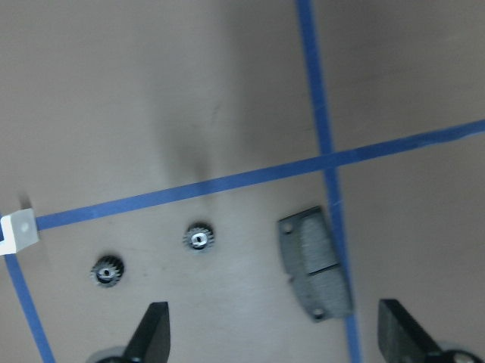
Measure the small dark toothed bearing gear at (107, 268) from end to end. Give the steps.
Physical size ≈ 2.5 cm
Edges: (100, 285), (114, 256)
Apparent size = √((114 − 100)² + (285 − 256)²) = 32 px
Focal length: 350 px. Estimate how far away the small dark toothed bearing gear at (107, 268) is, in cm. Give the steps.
Distance from the camera = focal length × physical size / apparent size = 350 × 2.5 / 32 = 27.3 cm
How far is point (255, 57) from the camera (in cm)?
23.3
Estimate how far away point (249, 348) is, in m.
0.281
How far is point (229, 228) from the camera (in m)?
0.259
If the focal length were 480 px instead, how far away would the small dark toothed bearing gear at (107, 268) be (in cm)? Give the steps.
Distance from the camera = focal length × physical size / apparent size = 480 × 2.5 / 32 = 37.5 cm
